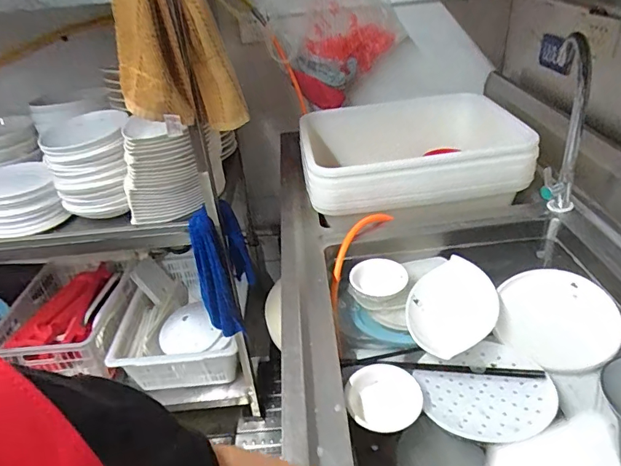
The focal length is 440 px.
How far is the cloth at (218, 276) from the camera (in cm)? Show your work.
Edge pixels: (202, 206), (232, 336)
Actual size ~ 36.6 cm
Apparent size = sqrt((232 - 202)**2 + (336 - 206)**2) = 133 px
Depth = focal length * actual size / apparent size = 440 * 36.6 / 133 = 121.1 cm
